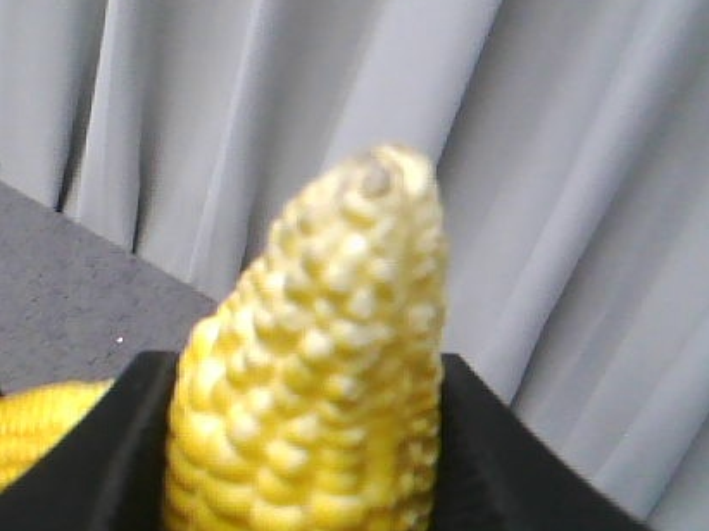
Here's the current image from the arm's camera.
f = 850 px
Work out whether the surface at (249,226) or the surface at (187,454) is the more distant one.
the surface at (249,226)

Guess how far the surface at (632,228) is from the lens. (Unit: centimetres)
62.9 cm

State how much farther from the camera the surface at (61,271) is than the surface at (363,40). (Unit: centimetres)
13.9 cm

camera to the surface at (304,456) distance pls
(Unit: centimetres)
9.6 cm

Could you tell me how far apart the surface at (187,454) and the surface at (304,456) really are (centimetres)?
1.4 cm

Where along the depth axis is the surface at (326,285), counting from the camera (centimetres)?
9.4 cm

